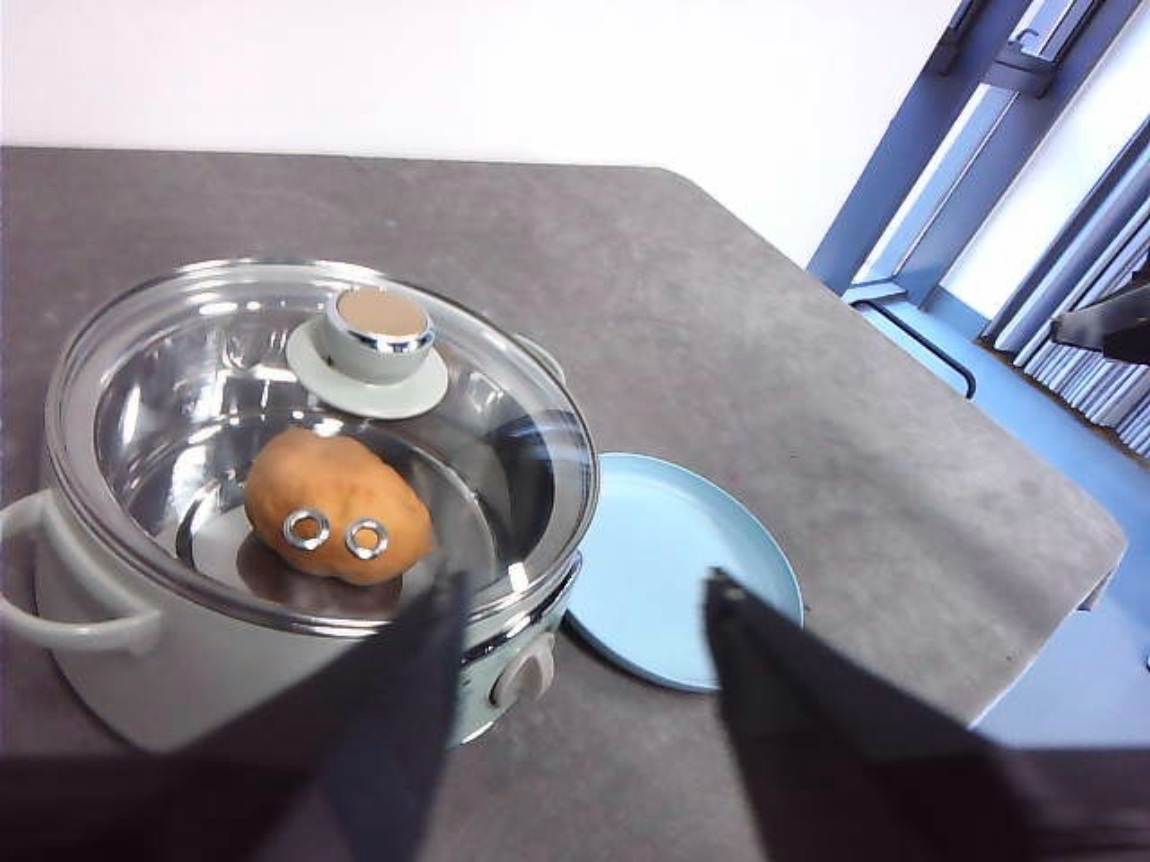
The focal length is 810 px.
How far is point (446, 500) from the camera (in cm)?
47.1
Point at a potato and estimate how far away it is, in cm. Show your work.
Pixel: (338, 509)
Endpoints: (259, 452), (410, 569)
Size in the image = sqrt((410 - 259)^2 + (569 - 452)^2) = 191 px
True size: about 9.2 cm
Depth = focal length * true size / size in the image = 810 * 9.2 / 191 = 39.0 cm
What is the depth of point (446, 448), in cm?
46.9
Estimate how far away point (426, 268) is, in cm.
76.1
